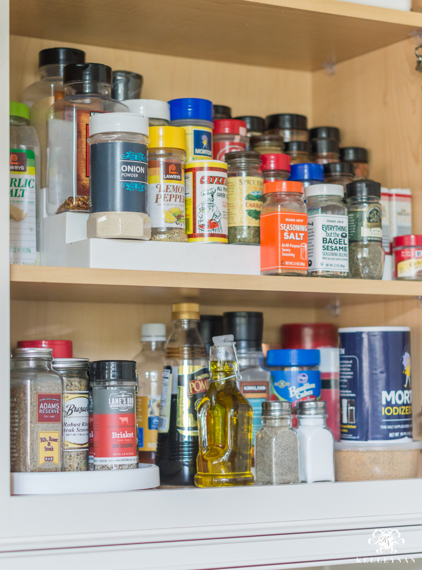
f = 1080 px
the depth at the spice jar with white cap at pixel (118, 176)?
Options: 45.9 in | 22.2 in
45.9 in
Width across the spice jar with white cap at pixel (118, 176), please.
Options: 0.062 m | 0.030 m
0.062 m
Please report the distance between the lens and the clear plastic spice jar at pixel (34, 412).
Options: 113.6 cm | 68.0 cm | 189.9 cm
113.6 cm
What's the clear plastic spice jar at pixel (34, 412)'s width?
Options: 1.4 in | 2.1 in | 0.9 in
2.1 in
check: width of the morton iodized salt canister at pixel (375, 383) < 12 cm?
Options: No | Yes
Yes
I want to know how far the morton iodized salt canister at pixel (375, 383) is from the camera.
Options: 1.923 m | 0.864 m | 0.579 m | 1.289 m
1.289 m
